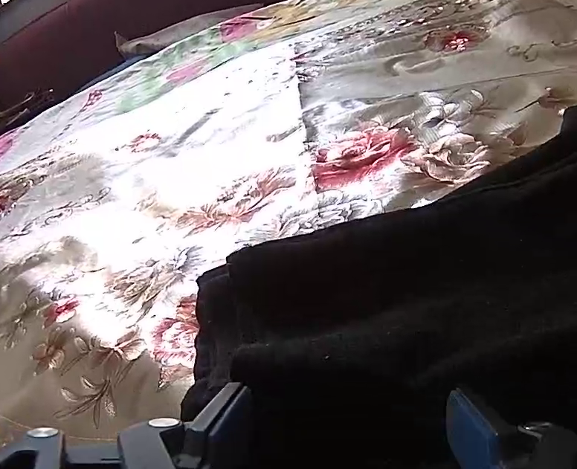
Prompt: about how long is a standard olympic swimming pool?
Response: an olympic swimming pool is 50 meters long.

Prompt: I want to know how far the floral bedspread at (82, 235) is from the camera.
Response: 53.8cm

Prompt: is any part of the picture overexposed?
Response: yes, the bright patch on the left

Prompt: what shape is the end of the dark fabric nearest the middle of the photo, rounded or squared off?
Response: roughly squared off

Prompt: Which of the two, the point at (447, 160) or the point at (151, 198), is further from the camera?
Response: the point at (151, 198)

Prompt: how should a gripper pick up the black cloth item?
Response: pinch a folded edge firmly and lift slowly so it doesn't drag the cover underneath.

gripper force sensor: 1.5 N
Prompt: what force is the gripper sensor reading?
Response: 1.5 N

